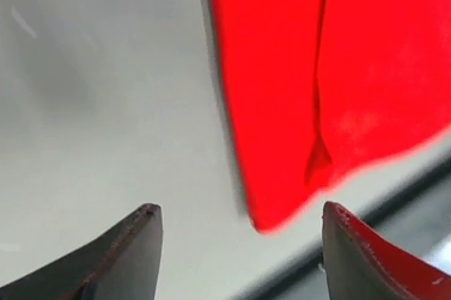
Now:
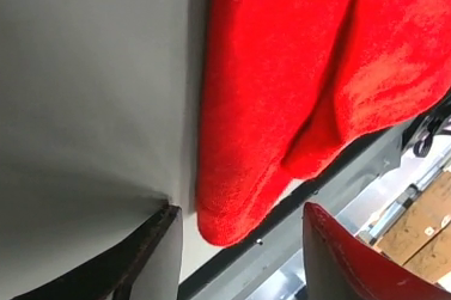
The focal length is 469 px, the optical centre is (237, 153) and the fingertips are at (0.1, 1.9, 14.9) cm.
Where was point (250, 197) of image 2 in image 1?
[278, 196]
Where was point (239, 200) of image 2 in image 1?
[269, 197]
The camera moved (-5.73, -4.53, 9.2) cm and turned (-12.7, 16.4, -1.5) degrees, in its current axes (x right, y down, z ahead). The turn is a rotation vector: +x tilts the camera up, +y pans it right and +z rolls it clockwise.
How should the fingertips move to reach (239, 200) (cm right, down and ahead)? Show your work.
Match in image 1: (269, 197)
Lens distortion: small
Without the rotation = (269, 197) rotated by (12.7, -16.4, 1.5) degrees = (133, 91)
Shift in y = 91 - 200 = -109 px
Pixels from centre = 91 - 153 = -62 px
Depth = (focal length × move down - pixels from centre × move ahead) / shift = (469 × (-4.53) - (-62) × 9.2) / (-109) = (-2124.57 - (-570.4)) / (-109) = -1554.17 / (-109) = 14.3 cm
Right of the camera = (x - centre x) × depth / focal length = (239 - 237) × 14.3 / 469 = 0.1 cm
Down from the camera = (y - centre y) × depth / focal length = (200 - 153) × 14.3 / 469 = 1.4 cm
From the fingertips = (right, down, depth) - fingertips = (0.1, 1.4, 14.3) - (0.1, 1.9, 14.9) = (0.0, -0.5, -0.6) cm
Would closing now pinch that exact spot? yes
